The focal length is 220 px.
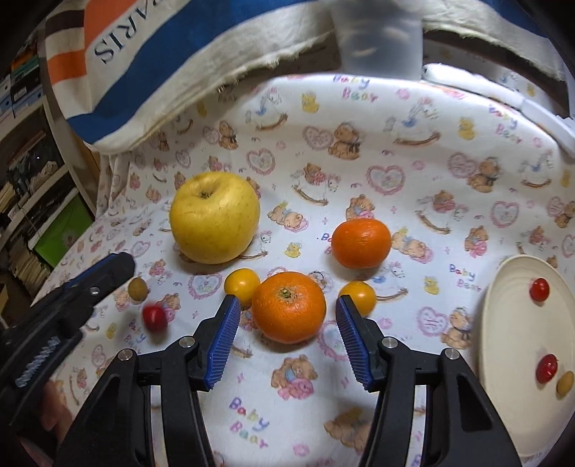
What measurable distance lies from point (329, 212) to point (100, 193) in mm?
492

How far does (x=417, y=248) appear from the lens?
0.188 m

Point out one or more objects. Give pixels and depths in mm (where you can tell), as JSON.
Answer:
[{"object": "brown fruit", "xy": [137, 287], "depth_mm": 179}, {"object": "big yellow apple", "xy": [215, 217], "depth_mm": 166}, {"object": "cream plate", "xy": [518, 345]}]

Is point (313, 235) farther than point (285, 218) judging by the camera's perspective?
No

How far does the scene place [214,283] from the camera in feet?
0.641

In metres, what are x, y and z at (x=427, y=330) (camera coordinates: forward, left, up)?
(0.134, -0.107, -0.067)

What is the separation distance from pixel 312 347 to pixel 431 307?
102mm

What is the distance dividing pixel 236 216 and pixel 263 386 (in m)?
0.131

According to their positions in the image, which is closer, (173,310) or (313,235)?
(173,310)

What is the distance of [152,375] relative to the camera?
0.199 ft

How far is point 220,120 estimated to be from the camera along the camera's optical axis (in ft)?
0.688

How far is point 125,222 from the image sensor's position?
13.26 inches

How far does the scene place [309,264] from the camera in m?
0.196

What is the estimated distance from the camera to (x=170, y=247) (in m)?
0.239

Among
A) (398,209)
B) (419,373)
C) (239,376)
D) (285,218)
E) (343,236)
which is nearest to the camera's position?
(419,373)

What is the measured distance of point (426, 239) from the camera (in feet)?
0.616

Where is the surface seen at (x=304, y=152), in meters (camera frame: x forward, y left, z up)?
(0.202, -0.016, 0.087)

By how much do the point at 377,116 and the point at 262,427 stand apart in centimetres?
24.0
